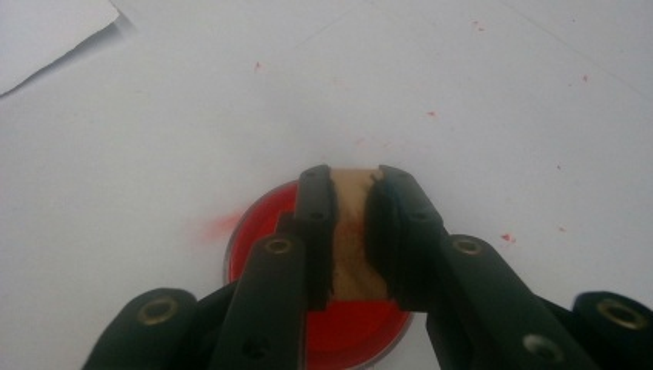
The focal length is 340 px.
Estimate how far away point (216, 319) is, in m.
0.066
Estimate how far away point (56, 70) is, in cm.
17.6
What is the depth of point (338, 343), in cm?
12.5
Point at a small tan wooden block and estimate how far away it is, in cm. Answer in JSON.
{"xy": [353, 232], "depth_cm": 9.6}
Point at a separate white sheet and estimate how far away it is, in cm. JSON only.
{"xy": [46, 26], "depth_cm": 18.4}
